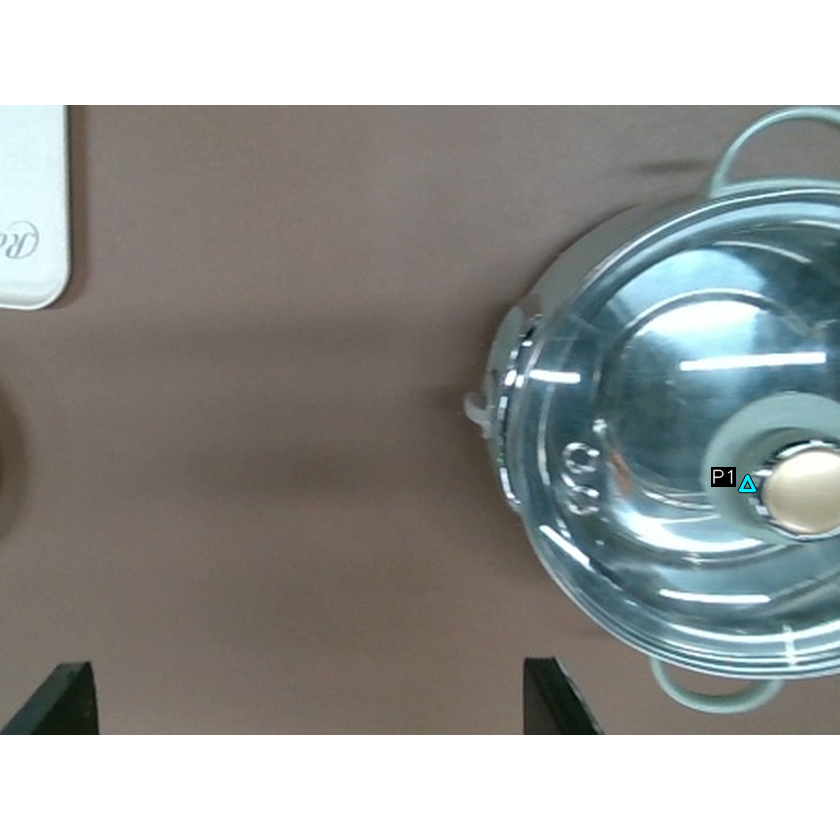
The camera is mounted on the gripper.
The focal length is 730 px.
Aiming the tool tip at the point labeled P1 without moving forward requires 17.7 cm to the right and 1.2 cm up.
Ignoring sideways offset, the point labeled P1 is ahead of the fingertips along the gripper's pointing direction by 14.1 cm.
